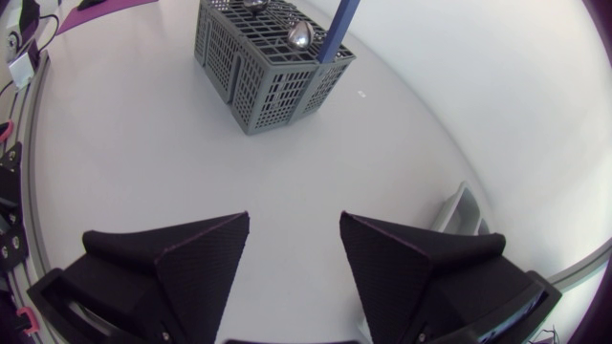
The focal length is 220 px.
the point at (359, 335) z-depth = 19cm
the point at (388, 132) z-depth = 41cm
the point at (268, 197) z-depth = 25cm
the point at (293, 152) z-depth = 30cm
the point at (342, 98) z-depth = 41cm
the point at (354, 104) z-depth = 41cm
